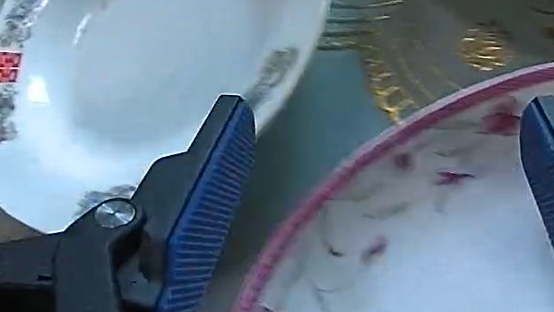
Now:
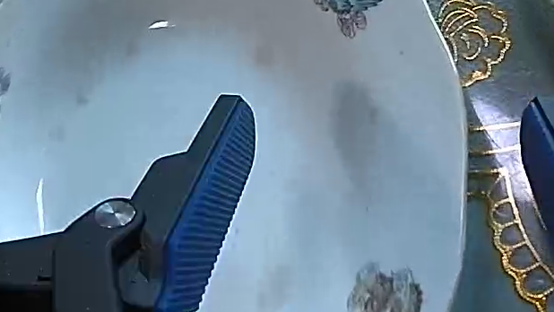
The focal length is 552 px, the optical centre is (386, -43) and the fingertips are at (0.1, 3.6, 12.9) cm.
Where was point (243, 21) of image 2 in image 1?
out of view
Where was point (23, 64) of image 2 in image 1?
out of view
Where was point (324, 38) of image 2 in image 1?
out of view
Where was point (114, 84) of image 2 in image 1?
out of view
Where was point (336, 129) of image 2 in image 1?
out of view
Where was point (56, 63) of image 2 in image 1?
out of view
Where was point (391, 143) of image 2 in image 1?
[300, 8]
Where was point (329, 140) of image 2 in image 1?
[265, 5]
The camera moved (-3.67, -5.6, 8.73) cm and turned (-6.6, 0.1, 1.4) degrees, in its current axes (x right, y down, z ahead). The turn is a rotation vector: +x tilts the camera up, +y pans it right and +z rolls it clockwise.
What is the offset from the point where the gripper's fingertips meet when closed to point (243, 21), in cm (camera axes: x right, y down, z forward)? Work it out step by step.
Same point in image 1: out of view, so can't triangulate
Depth by eye ≈ 17.6 cm
Right of the camera ≈ -4.7 cm
Down from the camera ≈ 2.1 cm
Offset = (right, down, depth) − fingertips = (-4.7, 2.1, 17.6) − (0.1, 3.6, 12.9) = (-4.8, -1.5, 4.7) cm
Would closing now pinch that exact spot? no
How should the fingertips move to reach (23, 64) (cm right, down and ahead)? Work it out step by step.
Same point in image 1: out of view, so can't triangulate
Depth by eye ≈ 18.1 cm
Right of the camera ≈ -14.4 cm
Down from the camera ≈ 4.2 cm
Offset = (right, down, depth) − fingertips = (-14.4, 4.2, 18.1) − (0.1, 3.6, 12.9) = (-14.5, 0.6, 5.2) cm
Would closing now pinch that exact spot? no
